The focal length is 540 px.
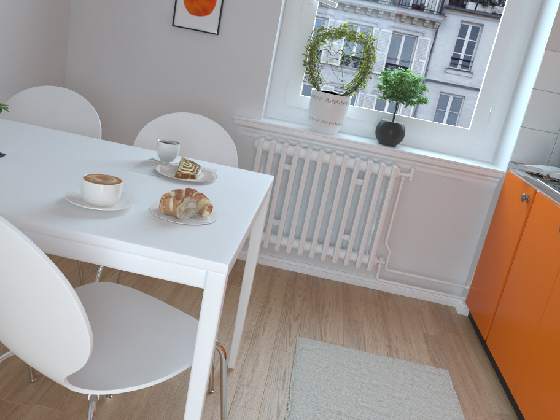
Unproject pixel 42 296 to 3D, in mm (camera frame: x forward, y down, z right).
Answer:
(938, 149, -412)

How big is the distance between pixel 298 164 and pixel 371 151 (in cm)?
39

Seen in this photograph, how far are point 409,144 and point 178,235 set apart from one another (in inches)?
82.9

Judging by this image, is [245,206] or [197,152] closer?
[245,206]

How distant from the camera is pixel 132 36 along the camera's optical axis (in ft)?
9.35

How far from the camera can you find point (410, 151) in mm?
2834

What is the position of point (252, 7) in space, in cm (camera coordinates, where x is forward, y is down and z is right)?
(275, -103, -14)

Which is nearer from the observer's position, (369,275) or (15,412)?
(15,412)

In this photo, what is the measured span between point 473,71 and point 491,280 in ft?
3.61

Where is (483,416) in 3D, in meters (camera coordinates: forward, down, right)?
(2.12, 0.80, 0.78)

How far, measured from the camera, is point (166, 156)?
1751 millimetres

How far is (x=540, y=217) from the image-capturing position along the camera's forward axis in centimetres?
225

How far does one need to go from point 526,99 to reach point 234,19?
1.51 meters

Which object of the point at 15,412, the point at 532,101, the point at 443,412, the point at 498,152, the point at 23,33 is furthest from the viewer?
the point at 498,152

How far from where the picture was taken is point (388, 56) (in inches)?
114

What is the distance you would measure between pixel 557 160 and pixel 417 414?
1.50 meters

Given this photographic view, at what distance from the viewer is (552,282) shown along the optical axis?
2030 millimetres

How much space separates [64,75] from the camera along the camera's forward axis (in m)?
2.93

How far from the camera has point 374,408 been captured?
203 cm

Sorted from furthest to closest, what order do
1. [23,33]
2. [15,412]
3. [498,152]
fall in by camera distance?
[498,152] > [23,33] > [15,412]

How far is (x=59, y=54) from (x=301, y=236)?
1.59m

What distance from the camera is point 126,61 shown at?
114 inches

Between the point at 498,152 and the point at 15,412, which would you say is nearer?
the point at 15,412
